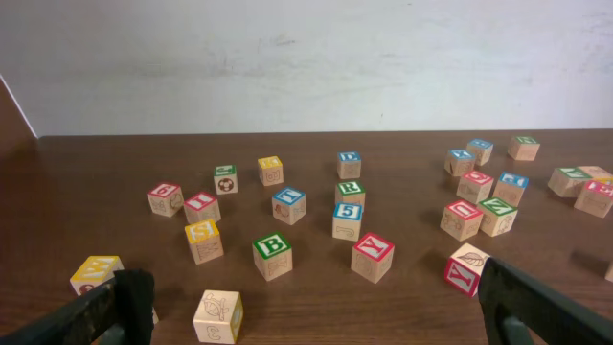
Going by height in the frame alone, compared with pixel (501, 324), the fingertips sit higher.
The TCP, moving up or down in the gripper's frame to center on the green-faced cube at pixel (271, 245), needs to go 13 cm down.
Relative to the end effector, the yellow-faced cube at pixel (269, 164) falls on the left.
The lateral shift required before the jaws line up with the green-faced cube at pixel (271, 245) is 3 cm left.
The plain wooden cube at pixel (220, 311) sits 18 cm from the gripper's fingertips.
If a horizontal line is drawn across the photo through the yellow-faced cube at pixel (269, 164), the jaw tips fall below it.
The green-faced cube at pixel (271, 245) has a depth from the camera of 30 cm.
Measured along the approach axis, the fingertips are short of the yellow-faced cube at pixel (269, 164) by 34 cm.
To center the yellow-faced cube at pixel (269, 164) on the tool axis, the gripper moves 5 cm left and 11 cm down.
